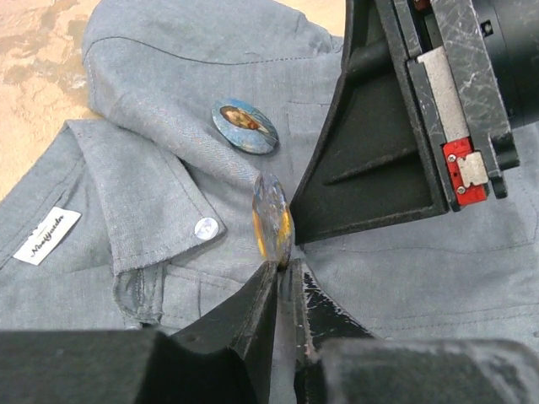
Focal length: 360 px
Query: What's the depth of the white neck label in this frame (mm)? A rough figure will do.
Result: 198 millimeters
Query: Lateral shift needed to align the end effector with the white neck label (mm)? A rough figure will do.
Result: 131 millimeters to the left
